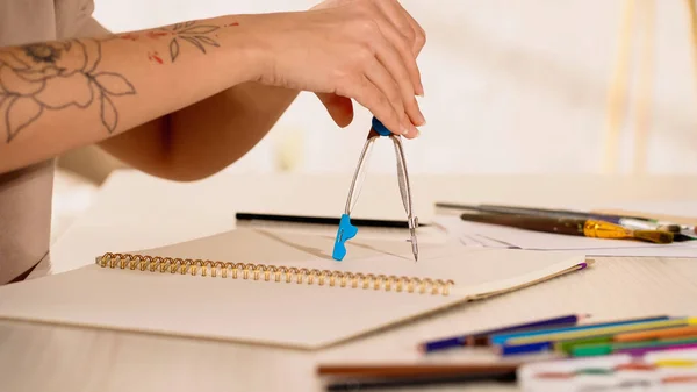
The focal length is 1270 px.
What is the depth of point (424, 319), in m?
0.925
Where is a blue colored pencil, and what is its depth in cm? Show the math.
Pixel: (543, 332)
Endpoints: (489, 339), (668, 318)
Size in pixels = √((668 − 489)² + (339 − 318)²) = 180 px
Actual size ≈ 11.6 cm
Depth = focal length × actual size / size in pixels = 1270 × 11.6 / 180 = 81.8 cm
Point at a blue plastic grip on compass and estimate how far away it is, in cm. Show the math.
Pixel: (343, 237)
Endpoints: (337, 259), (349, 216)
Size in pixels = √((349 − 337)² + (259 − 216)²) = 45 px
Actual size ≈ 3.9 cm
Depth = focal length × actual size / size in pixels = 1270 × 3.9 / 45 = 110.1 cm
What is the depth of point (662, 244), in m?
1.246
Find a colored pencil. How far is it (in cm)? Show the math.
Pixel: (602, 332)
Endpoints: (507, 343), (695, 320)
Size in pixels = √((695 − 507)² + (343 − 320)²) = 189 px
Actual size ≈ 12.2 cm
Depth = focal length × actual size / size in pixels = 1270 × 12.2 / 189 = 82.0 cm
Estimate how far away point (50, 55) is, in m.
1.044
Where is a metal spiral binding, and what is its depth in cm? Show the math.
Pixel: (273, 273)
Endpoints: (99, 259), (451, 284)
Size in pixels = √((451 − 99)² + (284 − 259)²) = 353 px
Actual size ≈ 28.6 cm
Depth = focal length × actual size / size in pixels = 1270 × 28.6 / 353 = 102.9 cm
